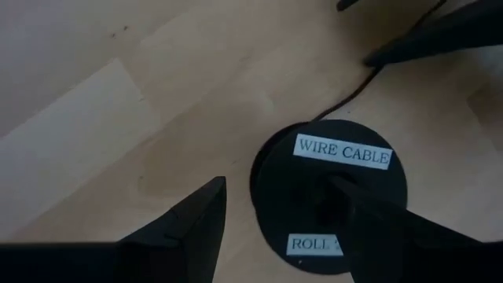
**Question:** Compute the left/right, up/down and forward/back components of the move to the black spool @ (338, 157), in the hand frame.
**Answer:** 2.7 centimetres right, 1.2 centimetres up, 0.5 centimetres forward.

